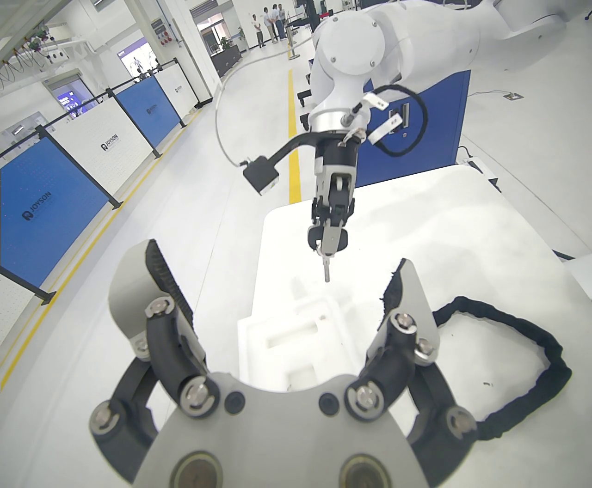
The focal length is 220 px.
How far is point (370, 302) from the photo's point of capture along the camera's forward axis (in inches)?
16.85

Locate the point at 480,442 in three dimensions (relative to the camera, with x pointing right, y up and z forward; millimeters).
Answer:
(254, -252, 253)

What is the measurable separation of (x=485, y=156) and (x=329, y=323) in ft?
5.82

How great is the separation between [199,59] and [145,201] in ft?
13.28

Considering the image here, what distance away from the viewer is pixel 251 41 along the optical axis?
18.602ft

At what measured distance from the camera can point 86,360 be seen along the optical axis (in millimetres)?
1370

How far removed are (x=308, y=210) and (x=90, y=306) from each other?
2.05 metres

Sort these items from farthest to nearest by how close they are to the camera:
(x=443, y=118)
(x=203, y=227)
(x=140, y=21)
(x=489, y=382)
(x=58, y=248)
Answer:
(x=140, y=21), (x=58, y=248), (x=203, y=227), (x=443, y=118), (x=489, y=382)

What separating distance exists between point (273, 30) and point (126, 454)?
7773 millimetres

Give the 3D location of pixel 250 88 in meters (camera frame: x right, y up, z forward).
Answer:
(-0.748, 3.640, 4.907)

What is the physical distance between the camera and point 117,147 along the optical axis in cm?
307.9

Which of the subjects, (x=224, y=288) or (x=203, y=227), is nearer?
(x=224, y=288)

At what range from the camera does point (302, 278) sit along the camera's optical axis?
1.695ft

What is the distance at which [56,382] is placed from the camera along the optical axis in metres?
1.33

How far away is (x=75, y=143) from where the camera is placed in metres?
2.52

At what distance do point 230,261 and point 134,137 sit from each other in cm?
328.4

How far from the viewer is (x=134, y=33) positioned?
437.0 cm

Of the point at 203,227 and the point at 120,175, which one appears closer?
the point at 203,227

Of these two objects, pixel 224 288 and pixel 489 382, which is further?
pixel 224 288

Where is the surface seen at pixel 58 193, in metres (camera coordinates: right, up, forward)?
(-2.507, 0.602, 2.297)

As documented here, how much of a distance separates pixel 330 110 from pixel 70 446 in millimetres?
1847

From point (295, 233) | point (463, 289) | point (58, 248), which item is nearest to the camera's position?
point (463, 289)

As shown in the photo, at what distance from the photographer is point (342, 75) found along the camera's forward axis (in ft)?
0.79
